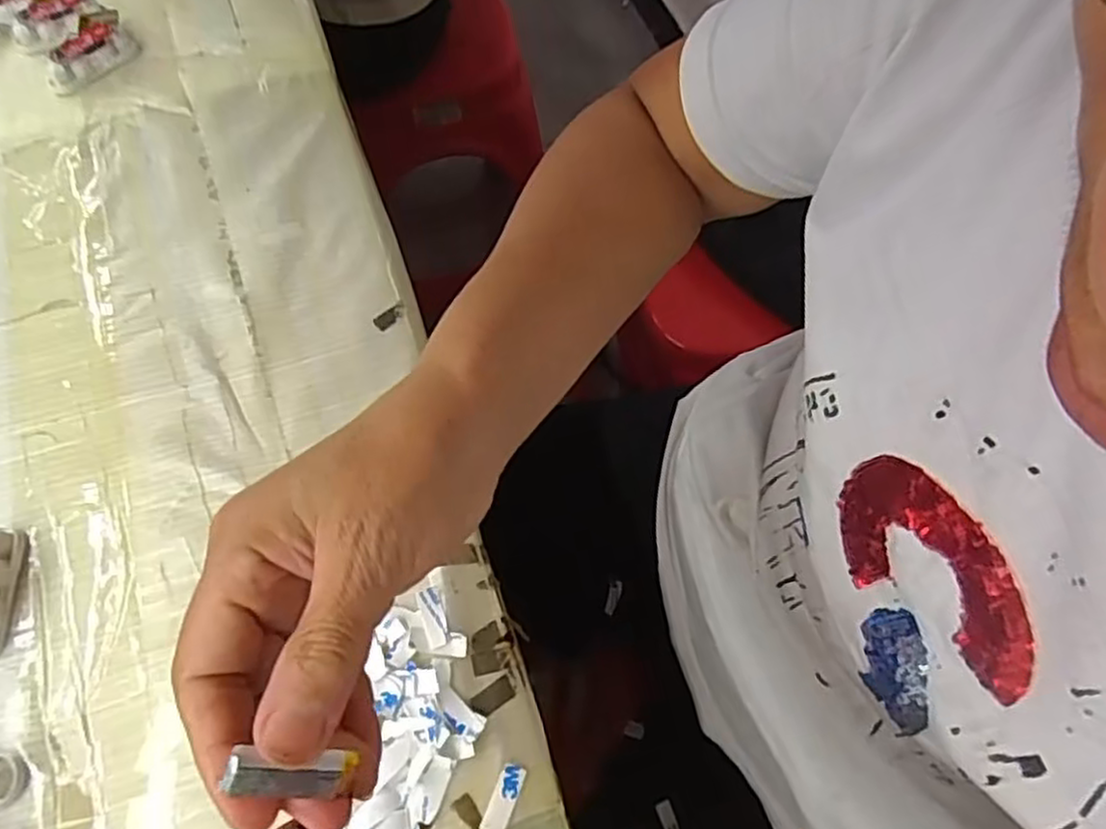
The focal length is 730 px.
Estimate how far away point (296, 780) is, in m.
0.192
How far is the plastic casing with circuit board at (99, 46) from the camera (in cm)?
48.4
